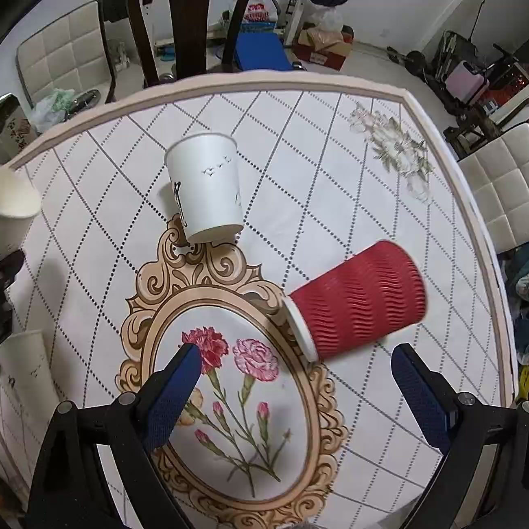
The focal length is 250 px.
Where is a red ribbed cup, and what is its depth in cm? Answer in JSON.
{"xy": [359, 299], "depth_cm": 18.8}
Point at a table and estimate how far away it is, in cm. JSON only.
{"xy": [352, 203], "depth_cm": 28.9}
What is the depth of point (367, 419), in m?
0.241
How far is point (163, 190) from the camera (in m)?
0.235
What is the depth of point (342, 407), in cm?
23.7
